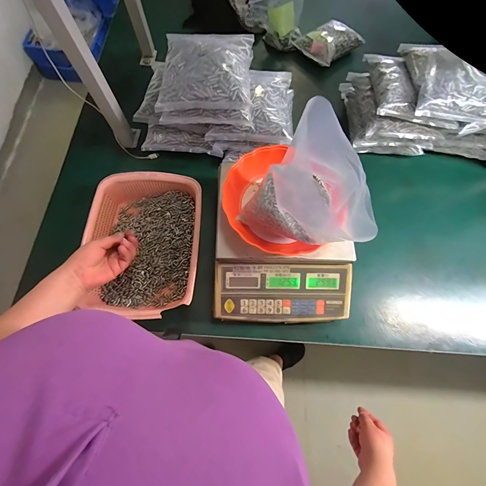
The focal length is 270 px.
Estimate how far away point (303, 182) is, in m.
0.33
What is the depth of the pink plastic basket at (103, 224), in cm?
54.8
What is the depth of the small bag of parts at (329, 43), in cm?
78.8
